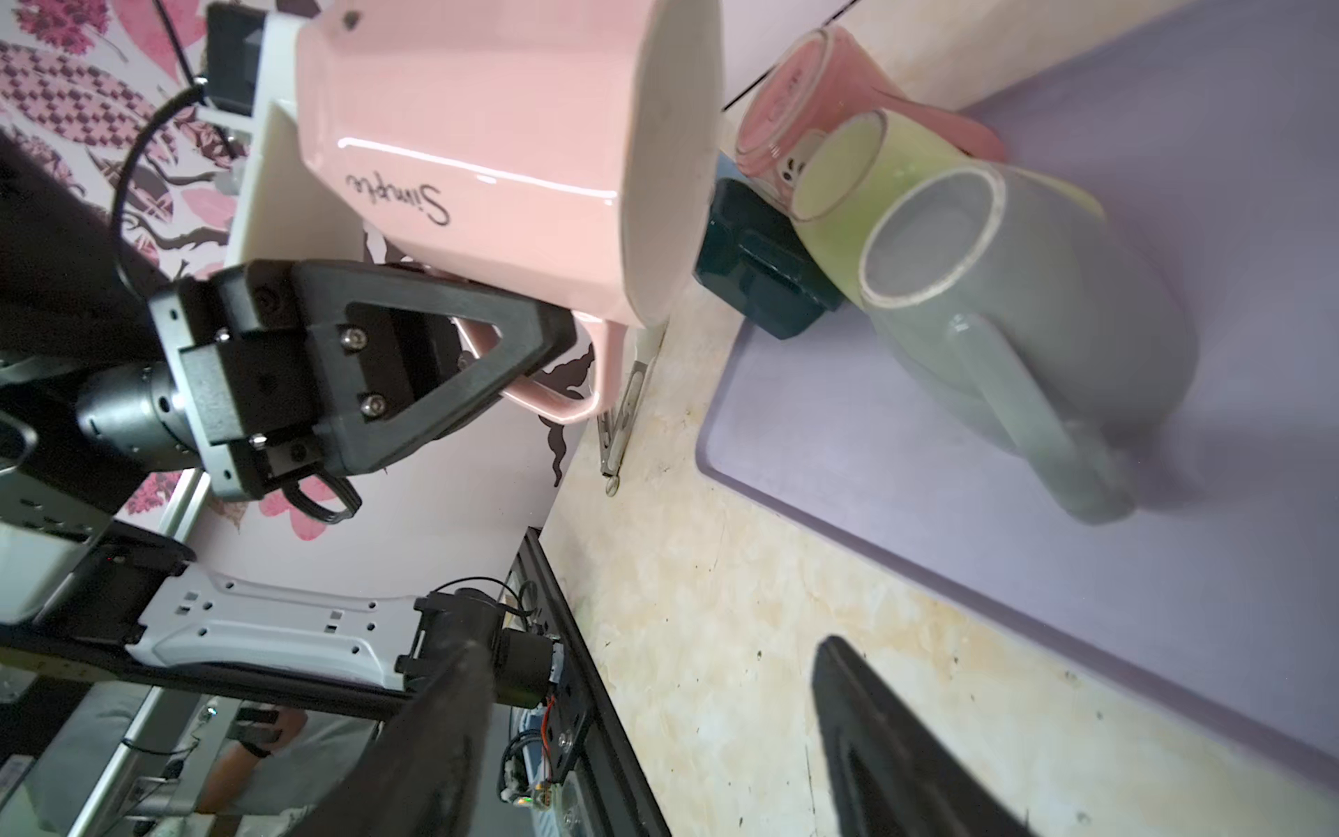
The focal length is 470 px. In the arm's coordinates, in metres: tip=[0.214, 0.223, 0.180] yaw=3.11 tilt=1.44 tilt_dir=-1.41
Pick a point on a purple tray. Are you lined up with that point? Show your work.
Purple tray: pixel (1188, 600)
Spot straight below the gripper: (1072, 806)
Error right in the image ≈ 0.063 m
Error up in the image ≈ 0.038 m
Image right, in the arm's axes = (cos(yaw), sin(yaw)) = (cos(3.11), sin(3.11)) = (-1.000, 0.032)
Image up, in the arm's axes = (-sin(yaw), cos(yaw)) = (-0.032, -1.000)
Move = error right · image right + error up · image up = 0.063 · (-1.000, 0.032) + 0.038 · (-0.032, -1.000) = (-0.064, -0.036) m
Target = tip + move = (0.214, 0.223) + (-0.064, -0.036) = (0.150, 0.187) m
Distance to move = √((-0.064)² + (-0.036)²) = 0.073 m
Lined up (within 0.02 m)? 0.073 ≥ 0.02, so no
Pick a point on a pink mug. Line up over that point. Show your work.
Pink mug: pixel (825, 82)
Spot straight below the gripper: (1072, 806)
Error right in the image ≈ 0.102 m (as if seen from straight overhead; perspective puts the point's pixel left of the landing spot)
Error up in the image ≈ 0.258 m
Image right, in the arm's axes = (cos(yaw), sin(yaw)) = (cos(3.11), sin(3.11)) = (-1.000, 0.032)
Image up, in the arm's axes = (-sin(yaw), cos(yaw)) = (-0.032, -1.000)
Move = error right · image right + error up · image up = 0.102 · (-1.000, 0.032) + 0.258 · (-0.032, -1.000) = (-0.110, -0.255) m
Target = tip + move = (0.214, 0.223) + (-0.110, -0.255) = (0.104, -0.032) m
Distance to move = √((-0.110)² + (-0.255)²) = 0.278 m
Already lined up (within 0.02 m)? 0.278 ≥ 0.02, so no
